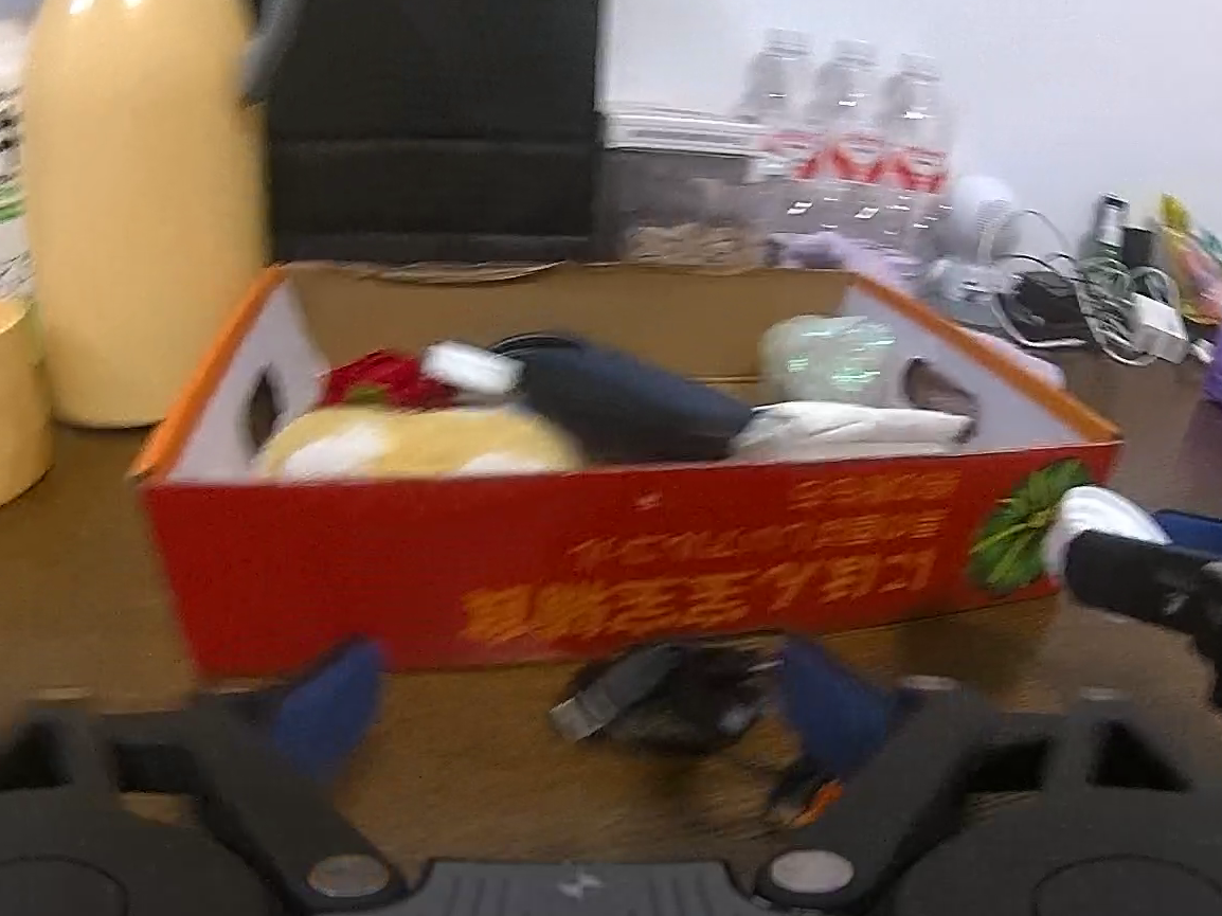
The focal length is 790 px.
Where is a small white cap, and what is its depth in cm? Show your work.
Location: (461, 366)
Opposite edges: (424, 354), (516, 386)
Span in the image = √((516 − 424)² + (386 − 354)²) = 97 px
Physical span ≈ 3.3 cm
Distance = focal length × physical span / span in the image = 790 × 3.3 / 97 = 26.9 cm
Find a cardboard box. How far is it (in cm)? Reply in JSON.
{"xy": [461, 572], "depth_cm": 21.0}
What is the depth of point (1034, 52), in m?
0.60
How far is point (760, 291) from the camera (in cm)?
43.3
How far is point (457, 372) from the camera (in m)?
0.26
